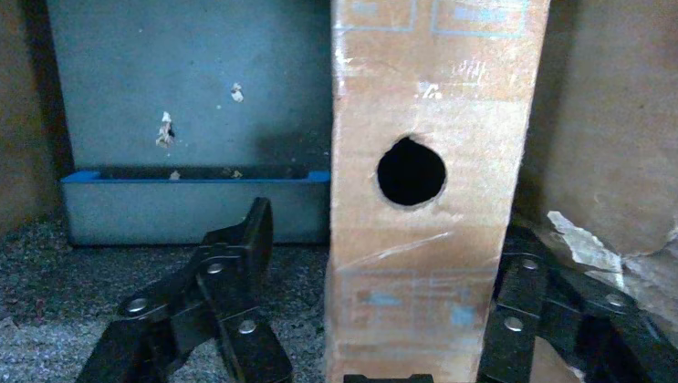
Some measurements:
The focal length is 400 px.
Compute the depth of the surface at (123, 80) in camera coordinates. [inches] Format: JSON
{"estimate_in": 7.6}

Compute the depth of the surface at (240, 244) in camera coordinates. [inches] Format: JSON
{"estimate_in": 4.9}

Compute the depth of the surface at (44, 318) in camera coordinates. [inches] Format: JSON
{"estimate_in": 6.2}

